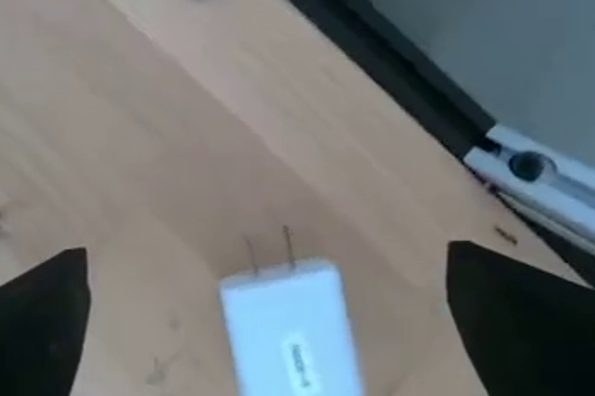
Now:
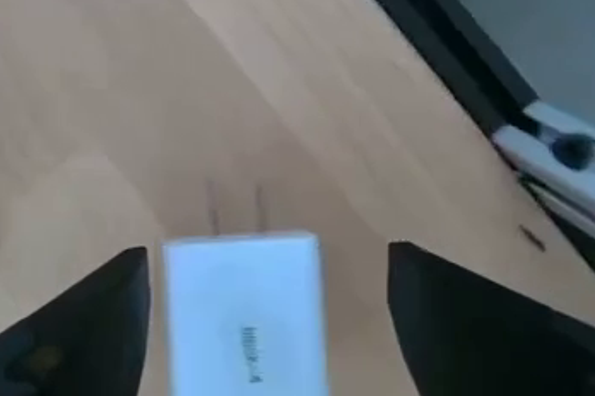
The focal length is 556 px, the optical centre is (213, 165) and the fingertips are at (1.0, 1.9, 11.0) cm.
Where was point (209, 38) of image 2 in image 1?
[223, 111]
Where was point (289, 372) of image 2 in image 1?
[331, 375]
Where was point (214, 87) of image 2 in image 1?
[234, 151]
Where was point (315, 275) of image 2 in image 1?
[339, 296]
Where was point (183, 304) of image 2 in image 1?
[244, 334]
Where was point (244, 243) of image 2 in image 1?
[283, 281]
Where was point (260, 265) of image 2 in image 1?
[297, 295]
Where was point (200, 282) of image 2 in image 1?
[255, 315]
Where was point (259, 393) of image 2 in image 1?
[310, 393]
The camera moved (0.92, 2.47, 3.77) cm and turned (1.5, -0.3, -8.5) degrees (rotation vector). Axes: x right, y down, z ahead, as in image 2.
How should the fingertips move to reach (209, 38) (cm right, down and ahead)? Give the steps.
In image 1: (223, 111)
Lens distortion: small
With the camera's turn undone = (223, 111) rotated by (-1.5, 0.3, 8.5) degrees = (233, 128)
Disparity in y = 128 - 38 = 90 px
Pixels from centre = 128 - 165 = -37 px
Depth = (focal length × move down - pixels from centre × move ahead) / disparity = (556 × 2.47 - (-37) × 3.77) / 90 = (1373.32 - (-139.49)) / 90 = 1512.81 / 90 = 16.8 cm
Right of the camera = (x - centre x) × depth / focal length = (209 - 213) × 16.8 / 556 = -0.1 cm
Down from the camera = (y - centre y) × depth / focal length = (38 - 165) × 16.8 / 556 = -3.8 cm
From the fingertips = (right, down, depth) - fingertips = (-0.1, -3.8, 16.8) - (1.0, 1.9, 11.0) = (-1.1, -5.7, 5.8) cm
Between the fingers? no
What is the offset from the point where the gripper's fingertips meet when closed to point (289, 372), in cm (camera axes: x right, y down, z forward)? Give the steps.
In image 1: (331, 375)
Lens distortion: small
With the camera's turn undone = (331, 375) rotated by (-1.5, 0.3, 8.5) degrees = (301, 408)
Disparity in y = 408 - 372 = 36 px
Pixels from centre = 408 - 165 = 243 px
Depth = (focal length × move down - pixels from centre × move ahead) / disparity = (556 × 2.47 - 243 × 3.77) / 36 = (1373.32 - 916.11) / 36 = 457.21 / 36 = 12.7 cm
Right of the camera = (x - centre x) × depth / focal length = (289 - 213) × 12.7 / 556 = 1.7 cm
Down from the camera = (y - centre y) × depth / focal length = (372 - 165) × 12.7 / 556 = 4.7 cm
From the fingertips = (right, down, depth) - fingertips = (1.7, 4.7, 12.7) - (1.0, 1.9, 11.0) = (0.7, 2.8, 1.7) cm
Between the fingers? no
